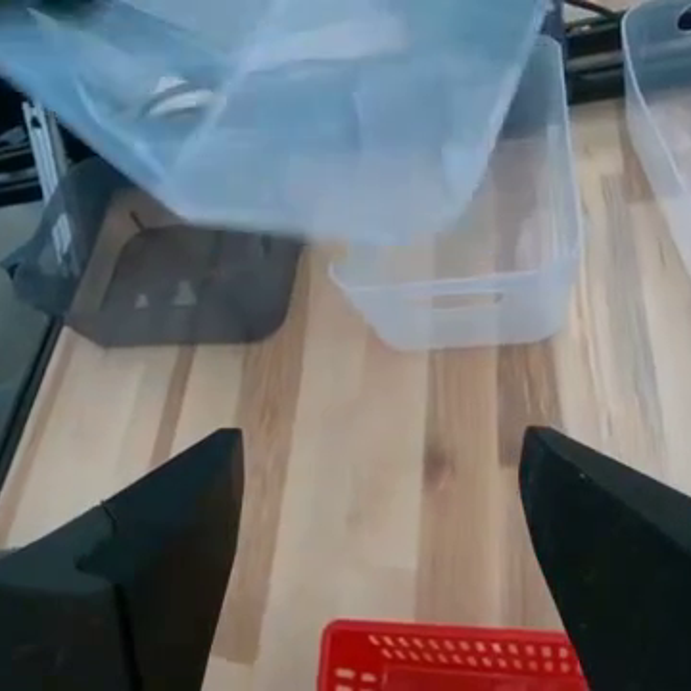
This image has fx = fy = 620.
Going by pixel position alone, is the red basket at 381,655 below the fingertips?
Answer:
Yes.
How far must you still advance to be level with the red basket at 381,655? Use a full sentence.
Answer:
The approach-axis offset between the TCP and the red basket at 381,655 is 5.2 in.
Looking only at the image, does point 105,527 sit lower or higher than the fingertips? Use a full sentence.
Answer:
In the image, point 105,527 appears lower than the fingertips.
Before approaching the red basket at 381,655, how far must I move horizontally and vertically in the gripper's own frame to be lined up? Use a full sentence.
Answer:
The alignment correction needed for the red basket at 381,655 in the end effector's frame is 0.6 in right and 7.4 in down.
